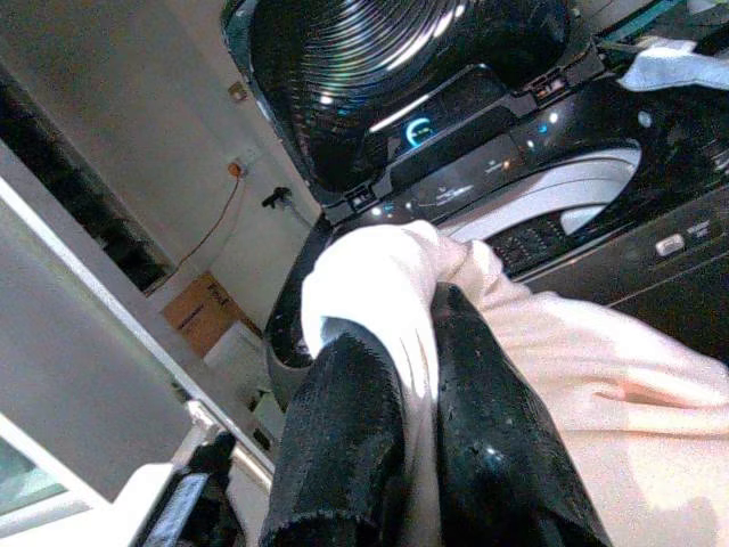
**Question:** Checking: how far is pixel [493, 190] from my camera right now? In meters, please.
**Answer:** 0.718 meters

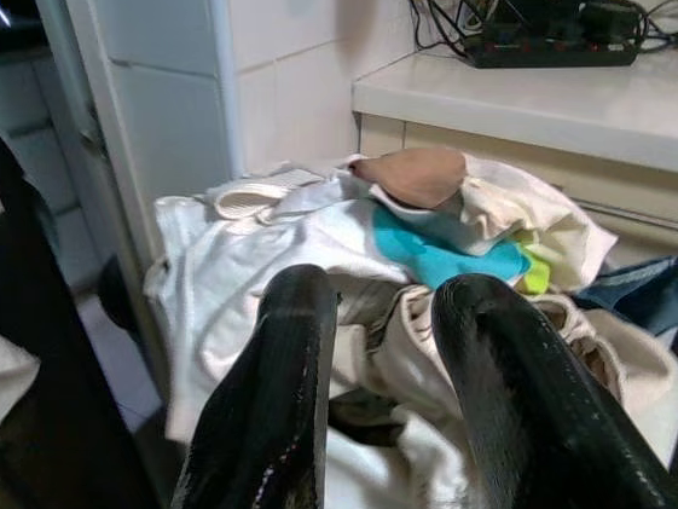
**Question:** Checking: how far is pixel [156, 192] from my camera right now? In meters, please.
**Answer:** 0.514 meters

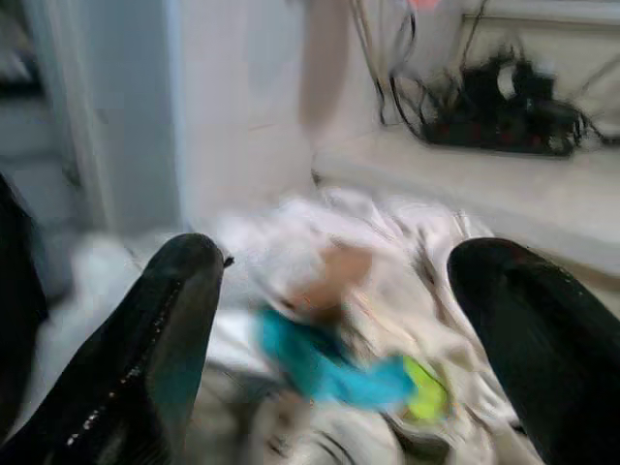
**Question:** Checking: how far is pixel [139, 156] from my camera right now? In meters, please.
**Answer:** 0.396 meters

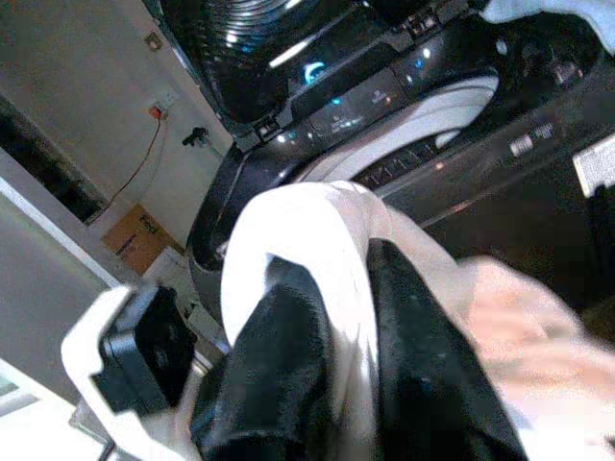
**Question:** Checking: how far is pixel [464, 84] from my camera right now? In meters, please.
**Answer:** 0.651 meters

